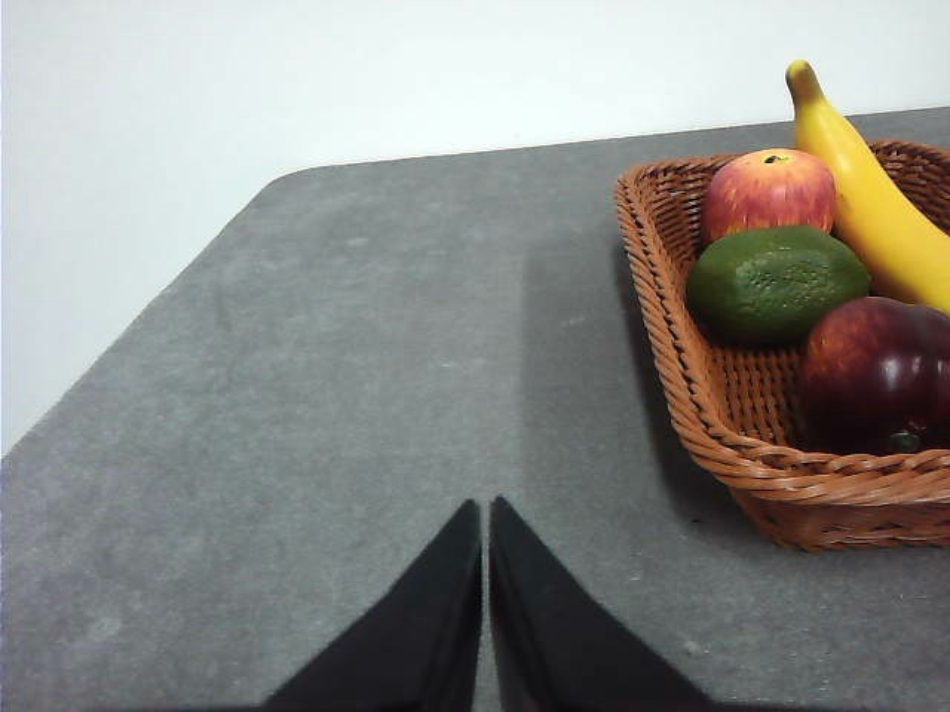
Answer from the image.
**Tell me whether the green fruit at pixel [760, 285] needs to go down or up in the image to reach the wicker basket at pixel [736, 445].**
down

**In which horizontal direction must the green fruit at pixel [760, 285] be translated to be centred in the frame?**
left

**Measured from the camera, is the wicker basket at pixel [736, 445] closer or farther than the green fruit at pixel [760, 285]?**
closer

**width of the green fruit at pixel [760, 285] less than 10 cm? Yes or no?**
Yes

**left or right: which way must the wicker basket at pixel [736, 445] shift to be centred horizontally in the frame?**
left

